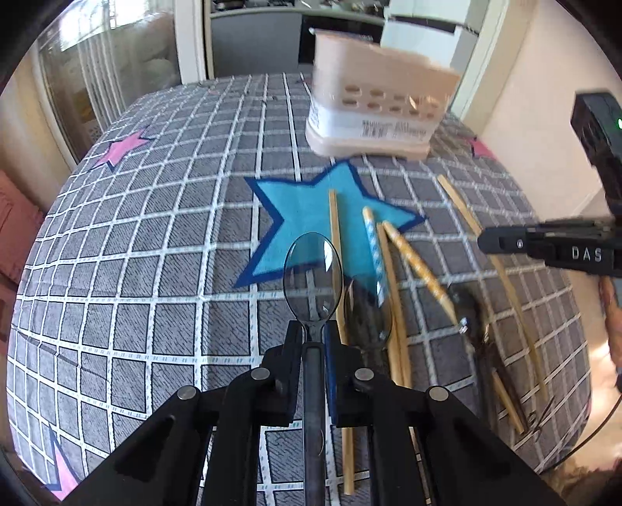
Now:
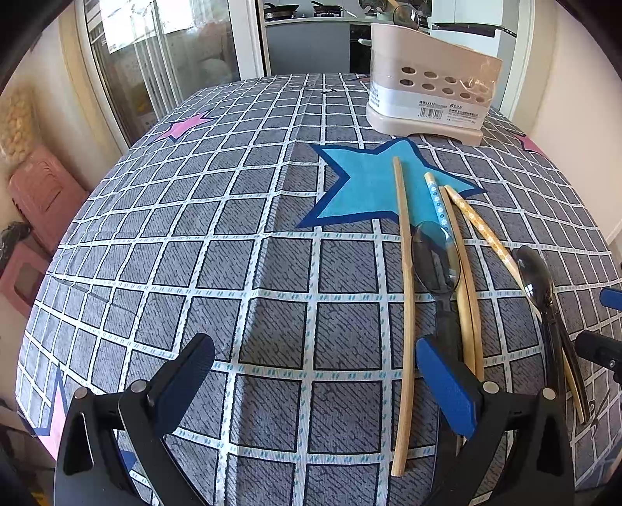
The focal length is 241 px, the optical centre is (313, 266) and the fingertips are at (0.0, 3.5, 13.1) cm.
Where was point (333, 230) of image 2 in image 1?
[268, 288]
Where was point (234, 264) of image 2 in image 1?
[182, 330]
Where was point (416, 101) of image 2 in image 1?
[359, 121]
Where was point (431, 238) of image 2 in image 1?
[364, 288]
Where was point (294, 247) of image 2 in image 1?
[233, 311]
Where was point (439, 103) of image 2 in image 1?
[385, 122]
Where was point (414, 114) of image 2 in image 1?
[357, 134]
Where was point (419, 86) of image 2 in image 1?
[364, 106]
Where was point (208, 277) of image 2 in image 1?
[161, 343]
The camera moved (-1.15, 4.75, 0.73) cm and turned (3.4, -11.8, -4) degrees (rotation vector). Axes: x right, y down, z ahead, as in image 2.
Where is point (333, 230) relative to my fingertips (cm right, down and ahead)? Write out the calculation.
Same point in image 1: (268, 288)
Lens distortion: small
With the camera's turn undone = (268, 288) rotated by (-3.4, 11.8, 4) degrees = (316, 301)
Shift in y = 301 − 230 = 71 px
Pixels from centre = 301 − 266 = 35 px
Depth = (focal length × move down − pixels from centre × move ahead) / shift = (241 × 4.75 − 35 × 0.73) / 71 = (1144.75 − 25.55) / 71 = 1119.2 / 71 = 15.8 cm
Right of the camera = (x − centre x) × depth / focal length = (333 − 313) × 15.8 / 241 = 1.3 cm
Down from the camera = (y − centre y) × depth / focal length = (230 − 266) × 15.8 / 241 = -2.4 cm
Offset = (right, down, depth) − fingertips = (1.3, -2.4, 15.8) − (0.0, 3.5, 13.1) = (1.3, -5.9, 2.7) cm
Would the fingertips close on that exact spot? no
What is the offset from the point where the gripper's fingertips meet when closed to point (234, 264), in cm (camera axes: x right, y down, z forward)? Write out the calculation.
Same point in image 1: (182, 330)
Lens distortion: too large to triangulate
Estimated depth ≈ 14.6 cm
Right of the camera ≈ -5.0 cm
Down from the camera ≈ -0.1 cm
Offset = (right, down, depth) − fingertips = (-5.0, -0.1, 14.6) − (0.0, 3.5, 13.1) = (-5.0, -3.6, 1.5) cm
Would the fingertips close on that exact spot? no
